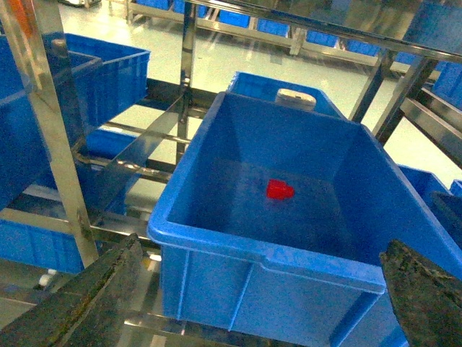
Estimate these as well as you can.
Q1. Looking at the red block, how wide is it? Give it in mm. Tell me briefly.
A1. For the red block, the width is 43 millimetres.

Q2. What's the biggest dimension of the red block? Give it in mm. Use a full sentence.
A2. The maximum extent of the red block is roughly 66 millimetres.

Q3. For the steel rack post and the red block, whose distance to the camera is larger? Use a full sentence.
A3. Of the steel rack post and the red block, the one with the larger depth is the red block.

